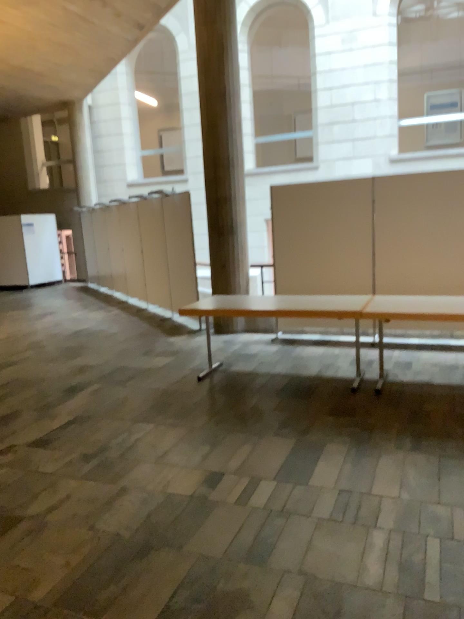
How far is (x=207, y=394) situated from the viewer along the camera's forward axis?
182 inches

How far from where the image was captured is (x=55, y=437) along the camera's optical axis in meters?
3.83

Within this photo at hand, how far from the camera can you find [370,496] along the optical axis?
9.31 feet

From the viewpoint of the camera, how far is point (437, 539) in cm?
244

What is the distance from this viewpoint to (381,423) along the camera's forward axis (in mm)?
3779

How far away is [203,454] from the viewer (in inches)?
136

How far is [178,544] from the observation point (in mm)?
2496

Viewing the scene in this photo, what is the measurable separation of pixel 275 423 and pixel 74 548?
1794 mm

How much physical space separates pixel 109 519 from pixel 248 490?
2.56 feet

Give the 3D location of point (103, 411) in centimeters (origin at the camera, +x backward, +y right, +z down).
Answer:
(-431, -107, 86)

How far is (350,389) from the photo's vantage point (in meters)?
4.53

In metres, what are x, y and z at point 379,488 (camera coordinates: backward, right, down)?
(-2.91, 0.82, 1.01)

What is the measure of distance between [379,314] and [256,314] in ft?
3.49

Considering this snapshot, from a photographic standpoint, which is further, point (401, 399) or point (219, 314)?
point (219, 314)

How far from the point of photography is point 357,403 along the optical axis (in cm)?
418

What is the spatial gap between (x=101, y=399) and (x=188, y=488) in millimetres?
1855

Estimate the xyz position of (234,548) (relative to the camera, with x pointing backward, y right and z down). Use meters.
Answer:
(-2.44, 0.01, 1.13)

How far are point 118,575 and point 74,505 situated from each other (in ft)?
2.33

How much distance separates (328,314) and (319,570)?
251 centimetres
